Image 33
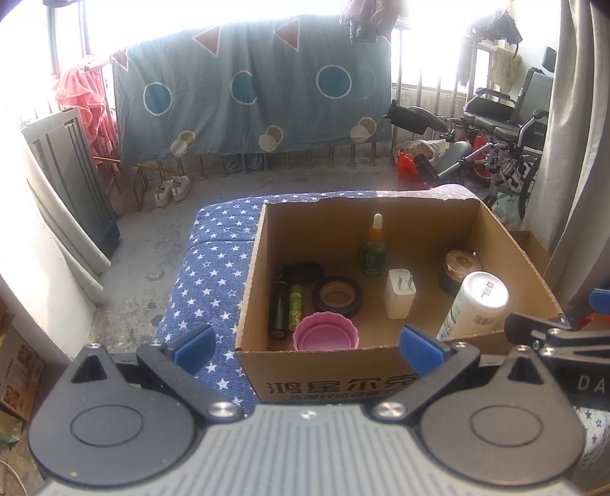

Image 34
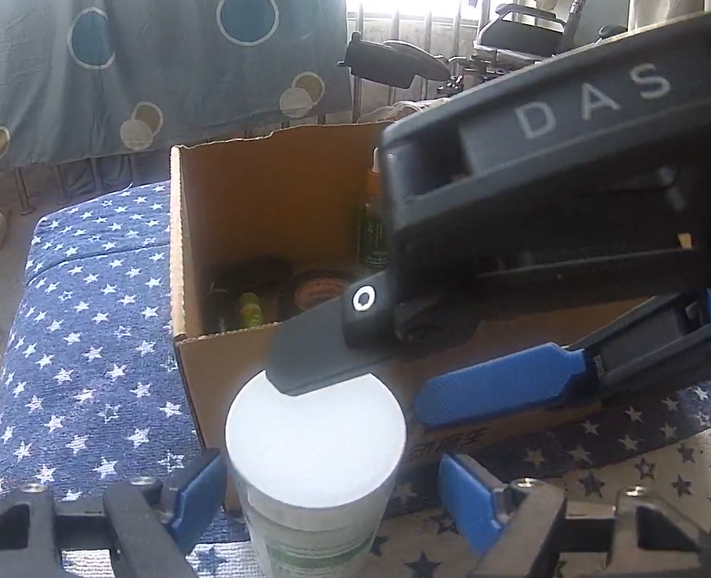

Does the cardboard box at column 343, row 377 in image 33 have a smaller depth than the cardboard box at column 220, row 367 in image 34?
nope
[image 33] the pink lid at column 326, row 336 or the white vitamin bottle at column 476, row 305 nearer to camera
the white vitamin bottle
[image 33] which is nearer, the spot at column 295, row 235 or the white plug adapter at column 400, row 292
the white plug adapter at column 400, row 292
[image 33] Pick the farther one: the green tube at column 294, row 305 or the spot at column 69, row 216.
the spot at column 69, row 216
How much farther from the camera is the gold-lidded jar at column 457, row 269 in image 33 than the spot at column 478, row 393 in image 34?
22.6 cm
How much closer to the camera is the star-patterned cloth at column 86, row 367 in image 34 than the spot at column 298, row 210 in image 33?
8.0 cm
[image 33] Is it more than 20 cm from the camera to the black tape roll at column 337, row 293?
yep
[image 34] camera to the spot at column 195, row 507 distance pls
around 10.3 cm
